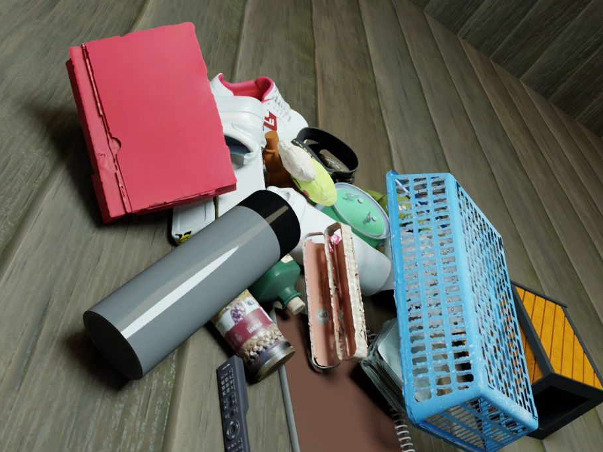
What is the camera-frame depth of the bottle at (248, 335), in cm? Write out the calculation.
Edges: (227, 304), (277, 369)
Physical span across the view ≈ 9.4 cm
Span in the image = √((277 − 227)² + (369 − 304)²) = 82 px
Focal length ≈ 610 px
Depth = focal length × physical span / span in the image = 610 × 9.4 / 82 = 69.9 cm
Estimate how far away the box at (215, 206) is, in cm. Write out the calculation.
Edges: (171, 219), (262, 159)
Physical span across the view ≈ 14.9 cm
Span in the image = √((262 − 171)² + (219 − 159)²) = 109 px
Depth = focal length × physical span / span in the image = 610 × 14.9 / 109 = 83.4 cm
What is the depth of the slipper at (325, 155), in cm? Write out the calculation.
Edges: (300, 129), (354, 181)
Physical span across the view ≈ 12.5 cm
Span in the image = √((354 − 300)² + (181 − 129)²) = 75 px
Depth = focal length × physical span / span in the image = 610 × 12.5 / 75 = 101.7 cm
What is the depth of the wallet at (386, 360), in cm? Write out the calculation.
Edges: (394, 318), (402, 413)
Physical span across the view ≈ 12.5 cm
Span in the image = √((402 − 394)² + (413 − 318)²) = 95 px
Depth = focal length × physical span / span in the image = 610 × 12.5 / 95 = 80.3 cm
